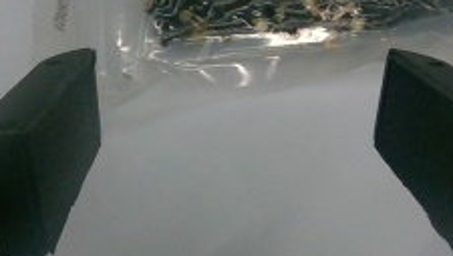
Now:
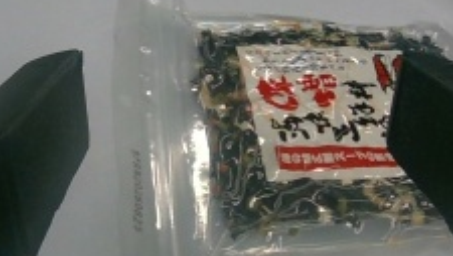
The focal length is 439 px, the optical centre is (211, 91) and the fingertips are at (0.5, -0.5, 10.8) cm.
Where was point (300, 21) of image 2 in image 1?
out of view
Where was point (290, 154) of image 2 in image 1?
out of view
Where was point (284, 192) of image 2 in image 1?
[219, 3]
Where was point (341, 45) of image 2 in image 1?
out of view
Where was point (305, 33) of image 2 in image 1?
out of view
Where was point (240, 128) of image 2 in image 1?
out of view
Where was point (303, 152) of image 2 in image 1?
out of view
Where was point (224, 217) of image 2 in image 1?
[155, 28]
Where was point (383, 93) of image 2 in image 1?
out of view
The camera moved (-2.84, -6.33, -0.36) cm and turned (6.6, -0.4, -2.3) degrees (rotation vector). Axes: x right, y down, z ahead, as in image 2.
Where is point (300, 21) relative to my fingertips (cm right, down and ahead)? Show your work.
Match in image 1: out of view, so can't triangulate
Depth by eye ≈ 29.7 cm
Right of the camera = (x − centre x) × depth / focal length = (300 − 211) × 29.7 / 439 = 6.0 cm
Down from the camera = (y − centre y) × depth / focal length = (21 − 91) × 29.7 / 439 = -4.7 cm
From the fingertips = (right, down, depth) − fingertips = (6.0, -4.7, 29.7) − (0.5, -0.5, 10.8) = (5.5, -4.2, 18.9) cm
Is that point where the fingertips would close? no
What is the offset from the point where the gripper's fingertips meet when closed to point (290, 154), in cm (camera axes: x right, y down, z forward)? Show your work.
Match in image 1: out of view, so can't triangulate
Depth by eye ≈ 21.7 cm
Right of the camera = (x − centre x) × depth / focal length = (290 − 211) × 21.7 / 439 = 3.9 cm
Down from the camera = (y − centre y) × depth / focal length = (154 − 91) × 21.7 / 439 = 3.1 cm
From the fingertips = (right, down, depth) − fingertips = (3.9, 3.1, 21.7) − (0.5, -0.5, 10.8) = (3.4, 3.6, 10.9) cm
Is that point where the fingertips would close? no
